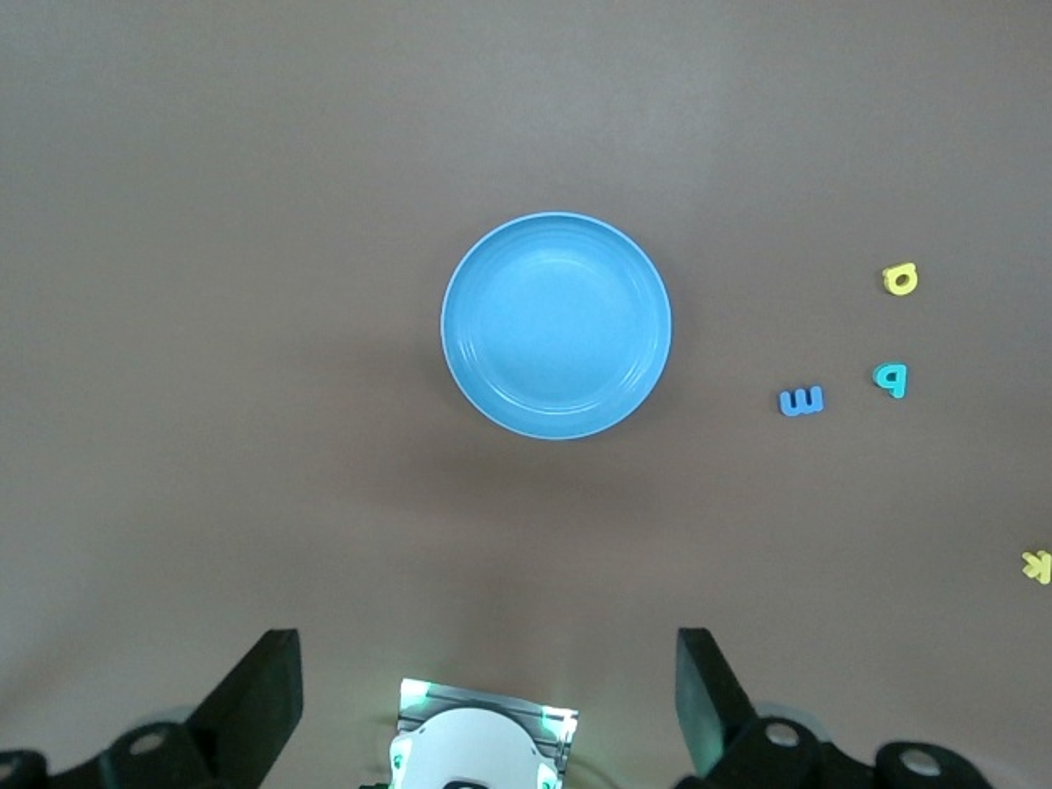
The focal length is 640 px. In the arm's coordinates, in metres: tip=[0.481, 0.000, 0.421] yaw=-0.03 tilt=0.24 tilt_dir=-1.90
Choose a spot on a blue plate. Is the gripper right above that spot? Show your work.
Blue plate: at (556, 316)
Where the gripper would land: (552, 322)
Gap right in the picture ≈ 0.004 m
Gap up in the picture ≈ 0.005 m
Picture right, in the arm's axes = (cos(yaw), sin(yaw)) = (cos(-0.03), sin(-0.03)) = (1.000, -0.030)
Picture up, in the arm's axes = (-sin(yaw), cos(yaw)) = (0.030, 1.000)
Move = gap right · picture right + gap up · picture up = 0.004 · (1.000, -0.030) + 0.005 · (0.030, 1.000) = (0.004, 0.005) m
Goal = tip + move = (0.481, 0.000) + (0.004, 0.005) = (0.485, 0.005) m
Distance to move = √(0.004² + 0.005²) = 0.006 m
Lined up (within 0.02 m)? 0.006 < 0.02, so yes
